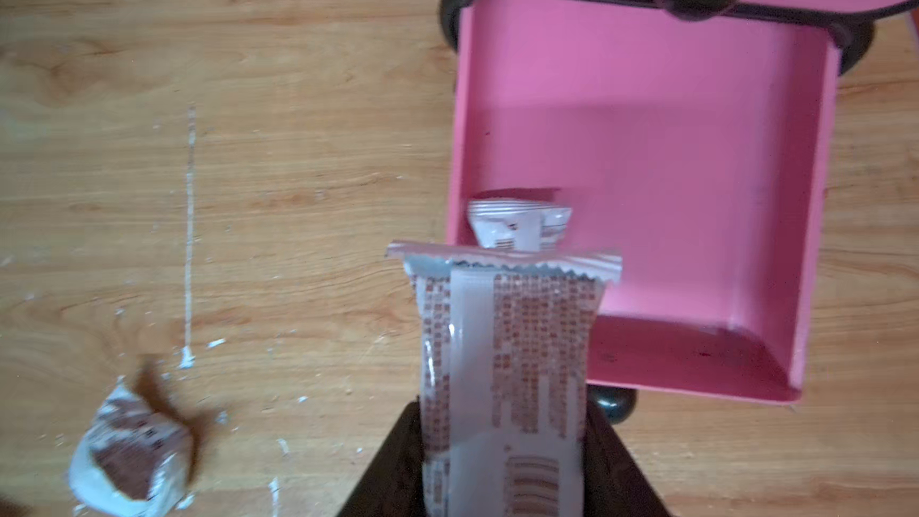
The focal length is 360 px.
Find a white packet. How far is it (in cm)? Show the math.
Pixel: (133, 454)
Edges: (87, 430), (180, 498)
Size in pixels = sqrt((180 - 87)^2 + (498 - 430)^2) = 115 px
Actual size: about 6.2 cm
Depth = focal length * actual size / size in pixels = 360 * 6.2 / 115 = 19.4 cm
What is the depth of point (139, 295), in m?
0.244
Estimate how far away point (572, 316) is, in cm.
7.7
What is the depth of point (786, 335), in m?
0.173
